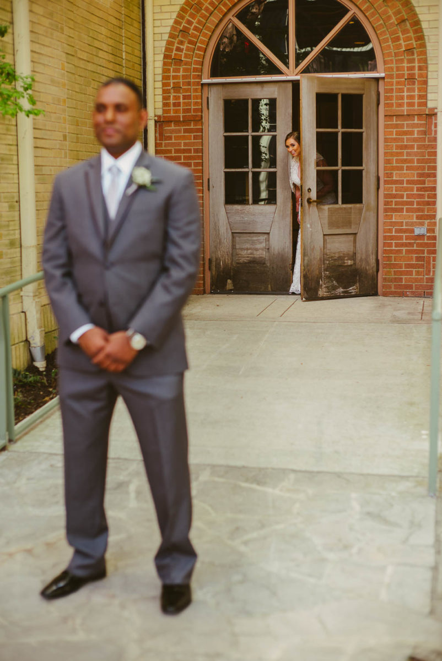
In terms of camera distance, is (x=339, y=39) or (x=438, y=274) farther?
(x=339, y=39)

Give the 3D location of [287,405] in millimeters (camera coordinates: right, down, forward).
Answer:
(442, 496, 5504)

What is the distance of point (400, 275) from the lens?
9.38m

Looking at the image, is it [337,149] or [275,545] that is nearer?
[275,545]

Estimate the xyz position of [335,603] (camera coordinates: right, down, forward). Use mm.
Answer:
(426, 1016, 3104)

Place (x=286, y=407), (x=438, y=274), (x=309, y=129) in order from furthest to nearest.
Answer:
(x=309, y=129) → (x=286, y=407) → (x=438, y=274)

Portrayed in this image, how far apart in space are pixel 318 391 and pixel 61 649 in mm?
3246

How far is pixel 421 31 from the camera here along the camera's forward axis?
891cm

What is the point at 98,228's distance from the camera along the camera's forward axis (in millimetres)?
2951

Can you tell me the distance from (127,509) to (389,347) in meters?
3.55

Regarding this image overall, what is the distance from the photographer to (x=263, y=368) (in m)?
6.35

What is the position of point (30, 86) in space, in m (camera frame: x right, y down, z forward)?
(-1.39, -1.77, 6.05)

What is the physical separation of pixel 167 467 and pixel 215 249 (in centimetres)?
690

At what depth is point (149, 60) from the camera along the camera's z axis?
945 centimetres

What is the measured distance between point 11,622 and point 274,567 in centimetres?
105

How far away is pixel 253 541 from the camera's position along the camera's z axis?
3.64m

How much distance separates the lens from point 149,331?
2.90m

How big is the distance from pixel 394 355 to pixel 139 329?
163 inches

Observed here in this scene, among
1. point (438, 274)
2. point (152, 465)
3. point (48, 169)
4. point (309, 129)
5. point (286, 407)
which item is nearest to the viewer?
point (152, 465)

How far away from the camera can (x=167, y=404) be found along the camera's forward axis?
300 cm

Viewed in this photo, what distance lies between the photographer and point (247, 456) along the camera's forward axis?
466 centimetres

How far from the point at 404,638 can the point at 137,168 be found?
6.14ft

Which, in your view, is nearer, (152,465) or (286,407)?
(152,465)
